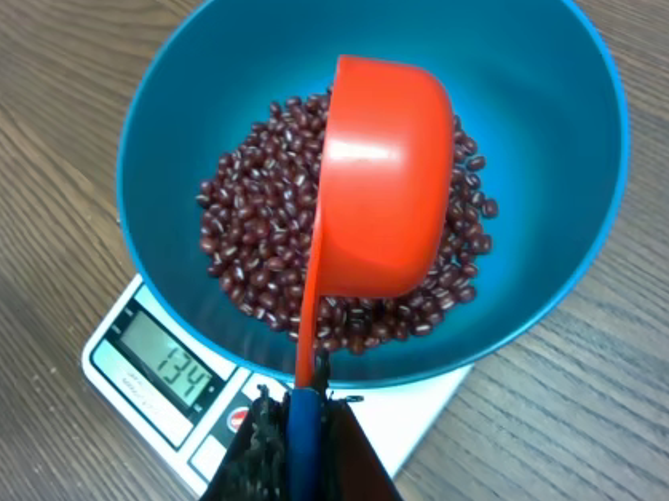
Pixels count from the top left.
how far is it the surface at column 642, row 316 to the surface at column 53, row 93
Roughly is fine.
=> 15 in.
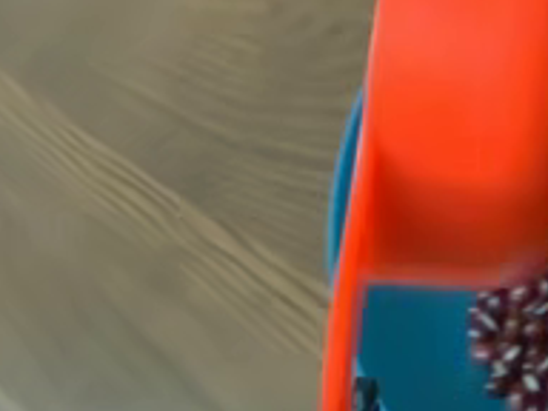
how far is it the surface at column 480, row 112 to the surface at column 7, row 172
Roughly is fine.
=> 26 in.
